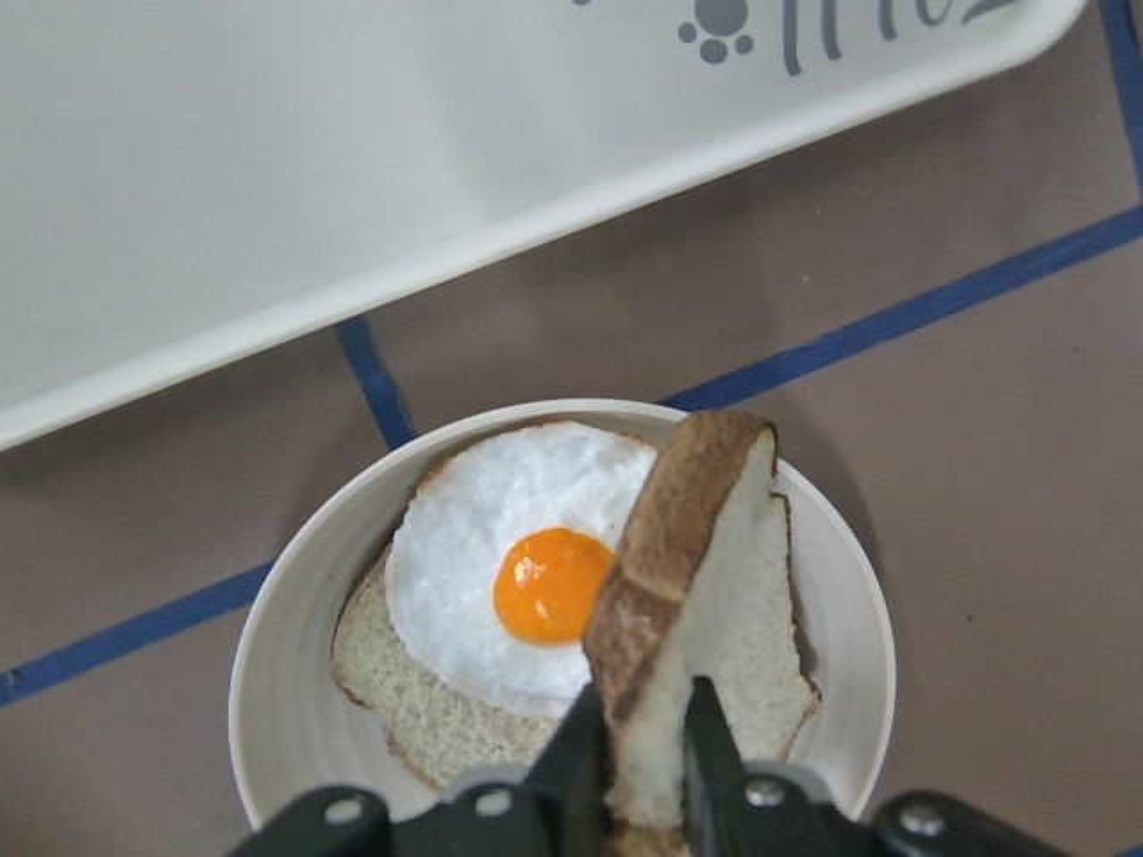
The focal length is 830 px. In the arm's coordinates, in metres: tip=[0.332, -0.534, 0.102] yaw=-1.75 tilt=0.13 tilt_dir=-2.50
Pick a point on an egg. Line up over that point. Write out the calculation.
Egg: pixel (538, 570)
Going straight down, the gripper lands at: (638, 733)
Gap right in the picture ≈ -0.015 m
Gap up in the picture ≈ 0.009 m
Picture right, in the arm's axes = (cos(yaw), sin(yaw)) = (cos(-1.75), sin(-1.75)) = (-0.178, -0.984)
Picture up, in the arm's axes = (-sin(yaw), cos(yaw)) = (0.984, -0.178)
Move = gap right × picture right + gap up × picture up = -0.015 × (-0.178, -0.984) + 0.009 × (0.984, -0.178) = (0.012, 0.013) m
Target = tip + move = (0.332, -0.534) + (0.012, 0.013) = (0.344, -0.521) m
Distance to move = √(0.012² + 0.013²) = 0.018 m
Lined up already (within 0.02 m)? 0.018 < 0.02, so yes
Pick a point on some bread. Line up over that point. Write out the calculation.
Bread: pixel (688, 607)
Going straight down, the gripper lands at: (638, 733)
Gap right in the picture ≈ 0.008 m
Gap up in the picture ≈ 0.030 m
Picture right, in the arm's axes = (cos(yaw), sin(yaw)) = (cos(-1.75), sin(-1.75)) = (-0.178, -0.984)
Picture up, in the arm's axes = (-sin(yaw), cos(yaw)) = (0.984, -0.178)
Move = gap right × picture right + gap up × picture up = 0.008 × (-0.178, -0.984) + 0.030 × (0.984, -0.178) = (0.028, -0.013) m
Target = tip + move = (0.332, -0.534) + (0.028, -0.013) = (0.360, -0.547) m
Distance to move = √(0.028² + (-0.013)²) = 0.031 m
Lined up already (within 0.02 m)? 0.031 ≥ 0.02, so no
